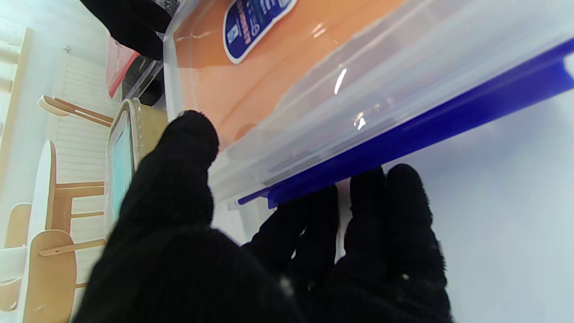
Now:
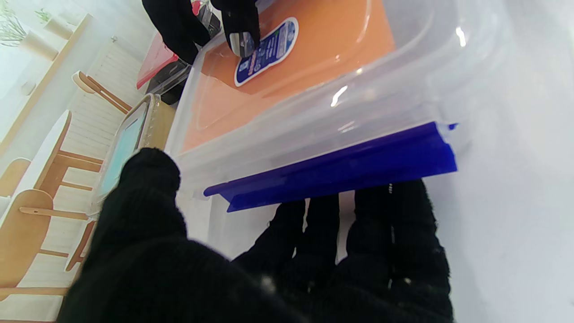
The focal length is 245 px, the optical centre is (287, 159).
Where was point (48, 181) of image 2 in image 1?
[57, 218]
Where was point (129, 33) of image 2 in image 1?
[81, 37]
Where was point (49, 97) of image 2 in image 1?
[23, 132]
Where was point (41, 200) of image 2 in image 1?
[58, 238]
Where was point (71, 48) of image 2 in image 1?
[24, 72]
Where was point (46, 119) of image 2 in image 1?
[30, 156]
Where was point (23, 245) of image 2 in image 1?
[57, 286]
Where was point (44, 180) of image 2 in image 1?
[53, 218]
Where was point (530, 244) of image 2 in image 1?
out of view
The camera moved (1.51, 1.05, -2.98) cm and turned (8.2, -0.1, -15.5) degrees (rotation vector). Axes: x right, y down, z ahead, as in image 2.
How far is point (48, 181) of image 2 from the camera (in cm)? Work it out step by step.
Same point in image 1: (57, 218)
Lens distortion: small
Corrected for the turn = (57, 218) rotated by (-8.2, 0.1, 15.5) degrees = (39, 189)
Parallax in x = 39 − 48 = -9 px, too small to triangulate
Depth ≈ 43.3 cm
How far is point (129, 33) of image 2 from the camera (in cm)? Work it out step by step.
Same point in image 1: (81, 37)
Lens distortion: small
Corrected for the turn = (81, 37) rotated by (-8.2, 0.1, 15.5) degrees = (129, 32)
Parallax in y = 32 − 33 = -1 px, too small to triangulate
Depth ≈ 63.3 cm
